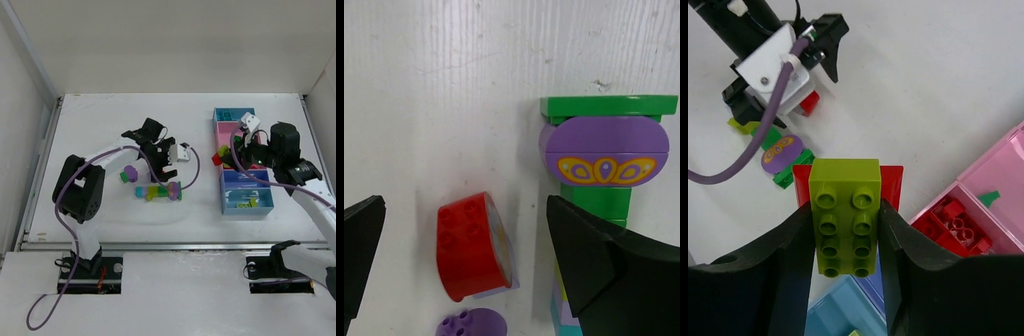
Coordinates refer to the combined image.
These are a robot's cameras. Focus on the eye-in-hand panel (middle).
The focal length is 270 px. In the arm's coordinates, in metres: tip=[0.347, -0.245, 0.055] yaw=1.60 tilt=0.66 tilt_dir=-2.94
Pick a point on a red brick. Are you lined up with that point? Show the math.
Red brick: at (468, 245)
Where the gripper would land, going straight down: (474, 181)
Error right in the picture: about 0.004 m
Error up in the picture: about -0.019 m
Picture right, in the arm's axes = (cos(yaw), sin(yaw)) = (cos(1.60), sin(1.60)) = (-0.029, 1.000)
Picture up, in the arm's axes = (-sin(yaw), cos(yaw)) = (-1.000, -0.029)
Move = error right * picture right + error up * picture up = 0.004 * (-0.029, 1.000) + (-0.019) * (-1.000, -0.029) = (0.019, 0.005) m
New position = tip + move = (0.347, -0.245) + (0.019, 0.005) = (0.366, -0.240) m
Length of the move = sqrt(0.019^2 + 0.005^2) = 0.01965 m
Lined up (within 0.02 m)? 0.01965 < 0.02, so yes
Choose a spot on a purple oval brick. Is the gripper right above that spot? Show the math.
Purple oval brick: at (605, 150)
Where the gripper would land, going straight down: (474, 181)
Error right in the picture: about 0.075 m
Error up in the picture: about 0.028 m
Picture right, in the arm's axes = (cos(yaw), sin(yaw)) = (cos(1.60), sin(1.60)) = (-0.029, 1.000)
Picture up, in the arm's axes = (-sin(yaw), cos(yaw)) = (-1.000, -0.029)
Move = error right * picture right + error up * picture up = 0.075 * (-0.029, 1.000) + 0.028 * (-1.000, -0.029) = (-0.030, 0.074) m
New position = tip + move = (0.347, -0.245) + (-0.030, 0.074) = (0.317, -0.171) m
Length of the move = sqrt((-0.030)^2 + 0.074^2) = 0.080 m
Lined up (within 0.02 m)? 0.080 >= 0.02, so no
